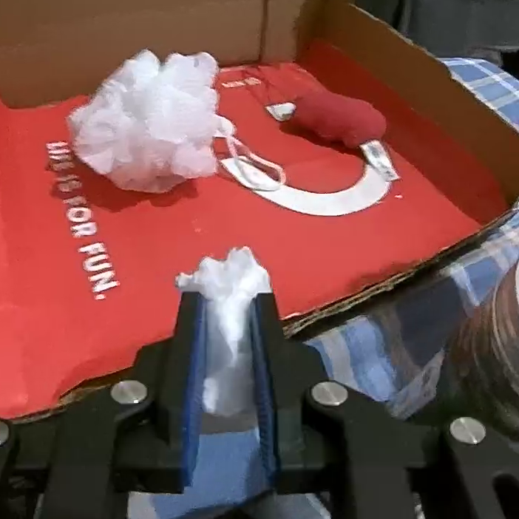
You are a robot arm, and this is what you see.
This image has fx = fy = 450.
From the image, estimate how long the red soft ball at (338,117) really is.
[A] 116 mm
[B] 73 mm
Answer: [B] 73 mm
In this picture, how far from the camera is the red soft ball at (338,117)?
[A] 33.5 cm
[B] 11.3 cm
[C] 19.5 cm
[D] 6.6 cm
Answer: [A] 33.5 cm
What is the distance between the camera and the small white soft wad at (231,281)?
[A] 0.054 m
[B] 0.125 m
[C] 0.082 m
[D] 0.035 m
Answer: [B] 0.125 m
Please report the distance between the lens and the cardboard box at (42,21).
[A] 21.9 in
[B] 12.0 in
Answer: [B] 12.0 in
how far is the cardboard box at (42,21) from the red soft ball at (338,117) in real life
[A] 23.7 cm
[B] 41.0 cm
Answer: [A] 23.7 cm
